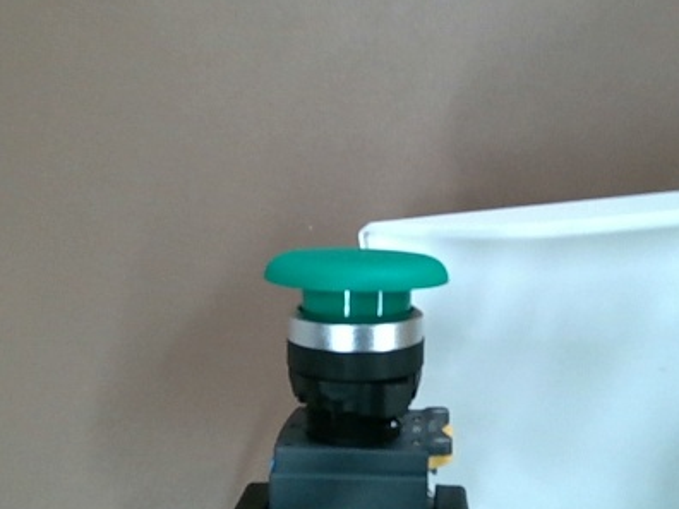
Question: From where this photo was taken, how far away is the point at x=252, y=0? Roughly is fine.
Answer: 0.37m

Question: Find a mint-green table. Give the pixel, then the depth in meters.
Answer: This photo doesn't show any mint-green table.

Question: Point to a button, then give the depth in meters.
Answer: x=355, y=275, 0.14m

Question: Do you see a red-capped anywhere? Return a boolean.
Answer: False

